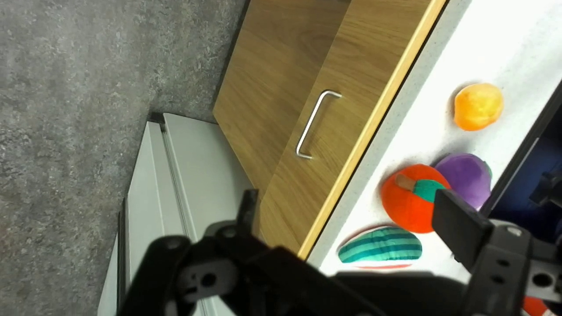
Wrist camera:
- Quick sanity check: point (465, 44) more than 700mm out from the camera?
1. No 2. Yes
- 1
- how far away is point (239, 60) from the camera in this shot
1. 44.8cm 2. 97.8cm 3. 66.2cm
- 2
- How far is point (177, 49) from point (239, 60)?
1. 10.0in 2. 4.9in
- 1
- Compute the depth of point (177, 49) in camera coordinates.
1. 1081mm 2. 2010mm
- 1
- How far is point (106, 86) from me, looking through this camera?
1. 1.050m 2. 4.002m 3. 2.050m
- 1
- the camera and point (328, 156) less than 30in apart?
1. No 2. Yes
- 2
